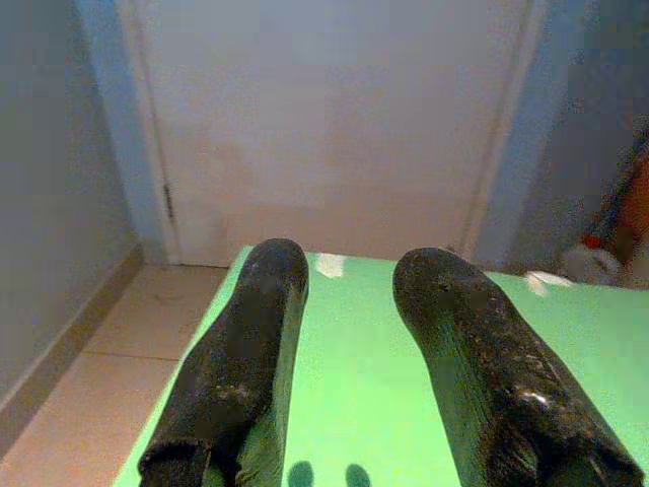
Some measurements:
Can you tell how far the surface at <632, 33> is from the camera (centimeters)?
I'd estimate 81.3 centimeters.
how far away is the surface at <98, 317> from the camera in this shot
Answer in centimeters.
Approximately 100.7 centimeters.
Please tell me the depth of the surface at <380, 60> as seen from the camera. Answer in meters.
I'd say 0.861 meters.
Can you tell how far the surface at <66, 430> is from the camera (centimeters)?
About 81.0 centimeters from the camera.
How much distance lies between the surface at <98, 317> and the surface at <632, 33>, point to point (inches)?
Looks like 52.2 inches.
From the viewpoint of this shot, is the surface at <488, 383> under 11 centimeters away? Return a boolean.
True
